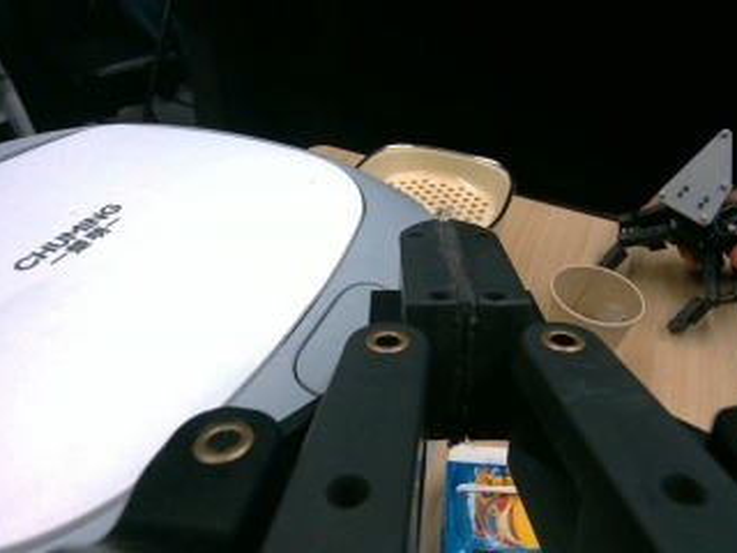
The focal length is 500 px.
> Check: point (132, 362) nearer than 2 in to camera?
no
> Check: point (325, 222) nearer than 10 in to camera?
yes
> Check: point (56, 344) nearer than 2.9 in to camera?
no
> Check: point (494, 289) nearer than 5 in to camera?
yes
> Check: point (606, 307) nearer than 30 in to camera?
yes
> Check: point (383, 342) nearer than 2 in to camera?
no
